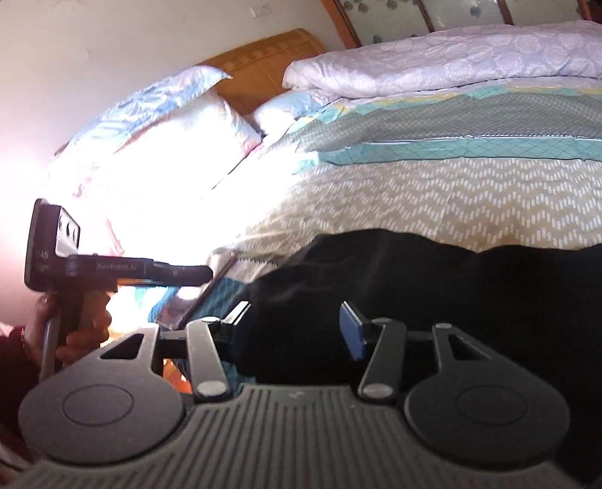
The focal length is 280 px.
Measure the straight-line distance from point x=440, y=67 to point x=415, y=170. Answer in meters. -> 0.607 m
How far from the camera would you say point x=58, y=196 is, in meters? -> 0.596 m
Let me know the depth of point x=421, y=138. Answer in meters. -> 0.485 m
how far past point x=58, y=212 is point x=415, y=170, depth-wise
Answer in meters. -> 0.236 m
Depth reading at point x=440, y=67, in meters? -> 0.694 m
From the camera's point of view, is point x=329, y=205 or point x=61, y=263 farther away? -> Point x=329, y=205
